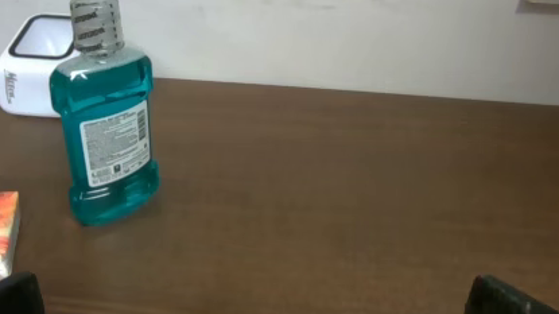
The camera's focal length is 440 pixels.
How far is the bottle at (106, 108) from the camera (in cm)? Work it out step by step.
True size: about 6.6 cm
Edge pixels: (58, 111), (148, 106)
Apparent size = sqrt((148 - 58)^2 + (111 - 106)^2) = 90 px
Depth = focal length * true size / apparent size = 440 * 6.6 / 90 = 32.3 cm
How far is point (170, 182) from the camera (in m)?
0.41
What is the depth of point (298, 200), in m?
0.40
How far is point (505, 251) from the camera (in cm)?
35.7
